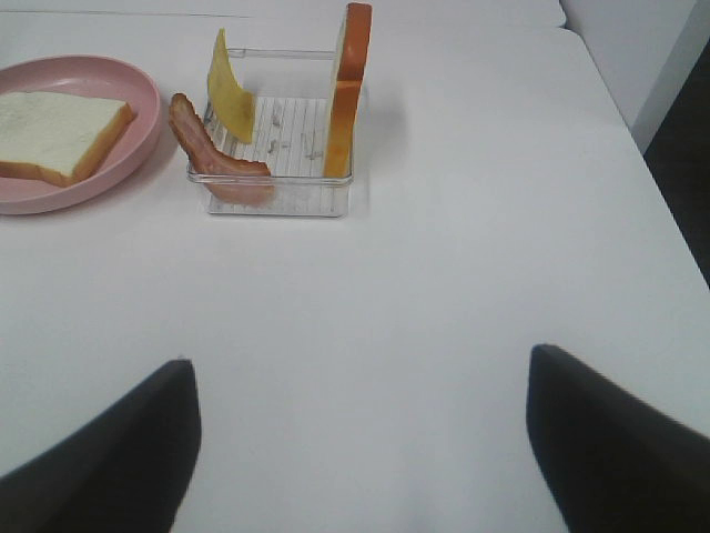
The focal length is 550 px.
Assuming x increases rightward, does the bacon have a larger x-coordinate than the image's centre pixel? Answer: no
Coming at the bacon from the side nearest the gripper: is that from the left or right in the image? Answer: right
